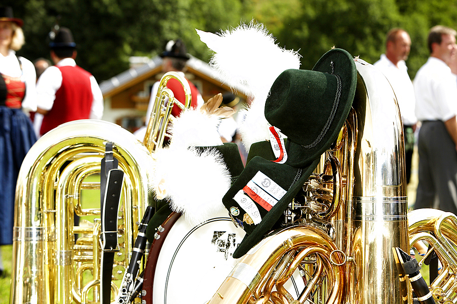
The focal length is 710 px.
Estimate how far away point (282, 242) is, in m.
1.906
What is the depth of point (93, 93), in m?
4.849
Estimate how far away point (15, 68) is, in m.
4.210
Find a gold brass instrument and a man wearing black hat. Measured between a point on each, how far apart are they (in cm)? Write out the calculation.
Gold brass instrument: pixel (164, 111), depth ≈ 265.3 cm
Man wearing black hat: pixel (66, 87), depth ≈ 459.1 cm
Gap in the image plane ≈ 85.3 cm
Depth gap = 459.1 - 265.3 = 193.8 cm
Total distance = √(gap in the image plane² + depth gap²) = √(85.3² + 193.8²) = 211.7 cm
